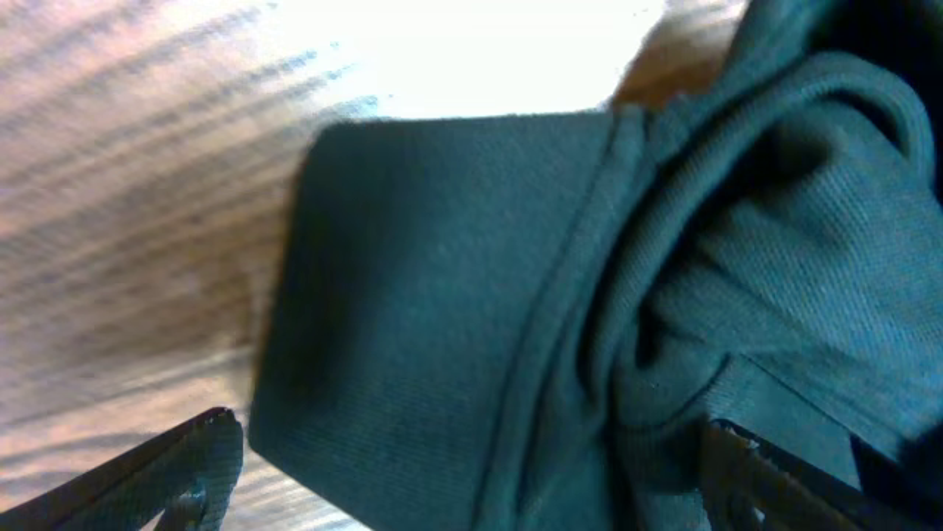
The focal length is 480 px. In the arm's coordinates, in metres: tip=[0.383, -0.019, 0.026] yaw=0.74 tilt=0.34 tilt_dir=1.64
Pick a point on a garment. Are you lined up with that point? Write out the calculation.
Garment: pixel (581, 280)
Spot straight below the gripper: (461, 418)
Offset right in the picture ≈ 0.025 m
Offset up in the picture ≈ 0.029 m
Picture right, in the arm's axes = (cos(yaw), sin(yaw)) = (cos(0.74), sin(0.74)) = (0.738, 0.674)
Picture up, in the arm's axes = (-sin(yaw), cos(yaw)) = (-0.674, 0.738)
Move = offset right · picture right + offset up · picture up = 0.025 · (0.738, 0.674) + 0.029 · (-0.674, 0.738) = (-0.001, 0.038) m
New position = tip + move = (0.383, -0.019) + (-0.001, 0.038) = (0.382, 0.019) m
Length of the move = √((-0.001)² + 0.038²) = 0.038 m
Lined up (within 0.02 m)? 0.038 ≥ 0.02, so no
